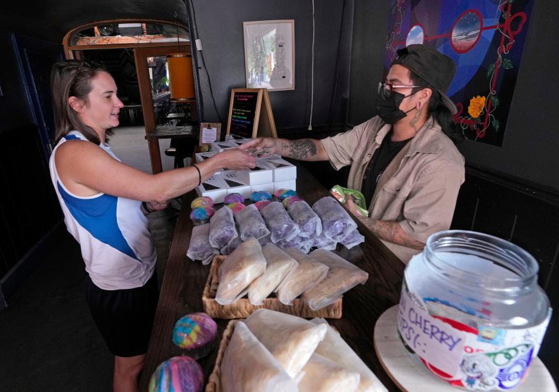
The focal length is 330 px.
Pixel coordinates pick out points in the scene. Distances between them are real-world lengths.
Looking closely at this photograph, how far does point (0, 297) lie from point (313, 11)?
3.97m

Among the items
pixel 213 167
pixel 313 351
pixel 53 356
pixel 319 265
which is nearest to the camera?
pixel 313 351

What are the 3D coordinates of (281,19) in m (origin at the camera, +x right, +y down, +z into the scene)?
(0.02, -1.79, 3.39)

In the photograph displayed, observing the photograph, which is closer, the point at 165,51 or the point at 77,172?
the point at 77,172

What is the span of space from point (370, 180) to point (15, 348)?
2.82 metres

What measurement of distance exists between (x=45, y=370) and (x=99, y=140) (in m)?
1.80

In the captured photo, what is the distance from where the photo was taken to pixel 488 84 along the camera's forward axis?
197 cm

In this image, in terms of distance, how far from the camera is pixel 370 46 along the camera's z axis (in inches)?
129

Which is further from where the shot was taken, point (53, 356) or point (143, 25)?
point (143, 25)

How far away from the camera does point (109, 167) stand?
1.26 meters

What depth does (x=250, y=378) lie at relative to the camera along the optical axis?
0.56 metres

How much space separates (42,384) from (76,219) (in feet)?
4.95

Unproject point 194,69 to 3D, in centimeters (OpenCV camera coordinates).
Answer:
(-89, -132, 346)

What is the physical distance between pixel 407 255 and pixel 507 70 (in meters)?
1.20

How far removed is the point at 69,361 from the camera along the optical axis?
230 centimetres

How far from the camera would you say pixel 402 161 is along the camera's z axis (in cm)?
171

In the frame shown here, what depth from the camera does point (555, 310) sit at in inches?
68.6

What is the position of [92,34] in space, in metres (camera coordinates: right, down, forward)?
(-5.87, -5.07, 10.42)

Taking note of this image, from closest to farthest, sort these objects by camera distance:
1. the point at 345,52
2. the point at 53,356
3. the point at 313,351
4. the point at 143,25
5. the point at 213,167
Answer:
1. the point at 313,351
2. the point at 213,167
3. the point at 53,356
4. the point at 345,52
5. the point at 143,25

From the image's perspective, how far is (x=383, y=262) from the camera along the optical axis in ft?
3.93

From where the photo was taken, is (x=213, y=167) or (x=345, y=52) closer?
(x=213, y=167)

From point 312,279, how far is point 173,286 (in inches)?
18.0

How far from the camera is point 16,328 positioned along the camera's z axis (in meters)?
2.62
